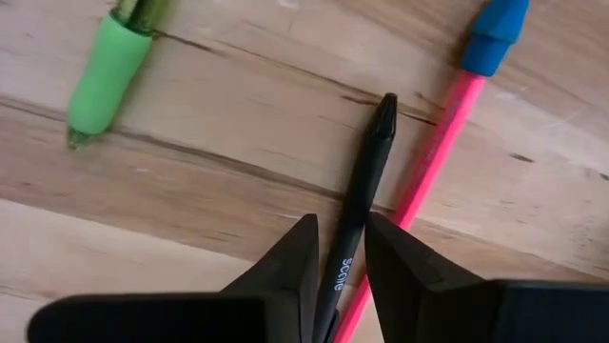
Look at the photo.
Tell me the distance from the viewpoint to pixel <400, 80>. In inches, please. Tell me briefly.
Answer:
3.8 inches.
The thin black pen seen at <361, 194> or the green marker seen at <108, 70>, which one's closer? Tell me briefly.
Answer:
The green marker is nearer.
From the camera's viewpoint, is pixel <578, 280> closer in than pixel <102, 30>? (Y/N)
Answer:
N
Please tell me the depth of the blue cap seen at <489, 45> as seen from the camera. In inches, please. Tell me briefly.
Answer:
Depth: 3.4 inches.
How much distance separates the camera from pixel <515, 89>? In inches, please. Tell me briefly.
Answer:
About 3.9 inches.
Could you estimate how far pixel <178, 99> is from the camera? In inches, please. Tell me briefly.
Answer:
Pixel <178, 99> sits about 3.8 inches away.
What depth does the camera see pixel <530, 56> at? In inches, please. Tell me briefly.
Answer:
About 3.8 inches.
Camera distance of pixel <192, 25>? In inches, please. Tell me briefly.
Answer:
Roughly 3.4 inches.
